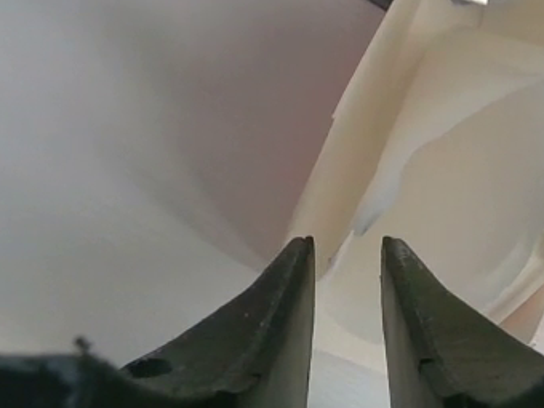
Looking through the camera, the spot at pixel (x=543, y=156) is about 12.0 cm away.
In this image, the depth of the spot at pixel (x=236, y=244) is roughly 24.5 cm.
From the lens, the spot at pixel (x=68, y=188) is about 24.9 cm away.
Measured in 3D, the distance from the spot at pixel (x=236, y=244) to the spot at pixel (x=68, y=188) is 6.7 cm.
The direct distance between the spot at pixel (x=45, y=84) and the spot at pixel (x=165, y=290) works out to 9.0 cm.
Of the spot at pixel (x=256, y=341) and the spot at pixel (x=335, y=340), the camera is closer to the spot at pixel (x=256, y=341).
